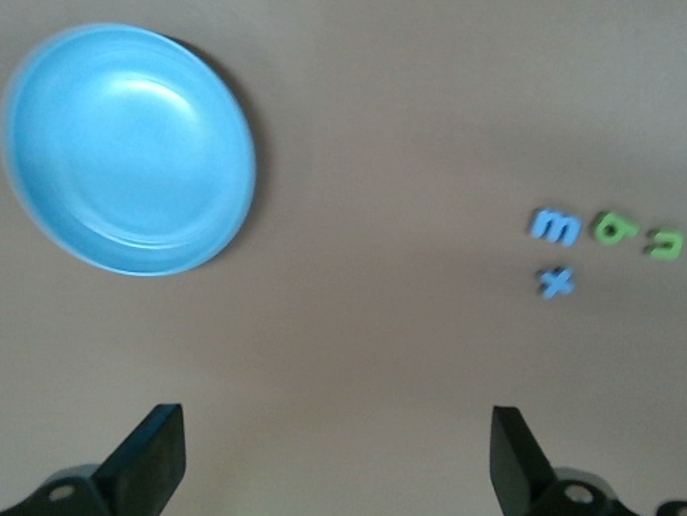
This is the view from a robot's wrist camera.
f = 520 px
Say the depth of pixel (391, 90). [mm] Tell me briefly. Estimated at 404 mm.
Which is further off, pixel (481, 138) or pixel (430, 469)? Tell me briefly. Farther: pixel (430, 469)
How far is pixel (331, 499) from me, looking through this camera? [mm] Tell me briefly. Estimated at 551 mm.
Is it pixel (464, 445) or pixel (541, 508) that's closer to the camera? Answer in a sentence. Pixel (541, 508) is the nearer one.
How far does pixel (27, 109) lie from the point of view of this shot? [mm] Answer in a sentence. Its depth is about 418 mm.
Find the real distance, not the image one, between pixel (331, 499) and pixel (391, 90). [mm] Answer in a sentence. I get 414 mm.
Could you work out the distance between pixel (481, 138) and pixel (541, 508)? [mm] Tell me briefly. Close to 349 mm.
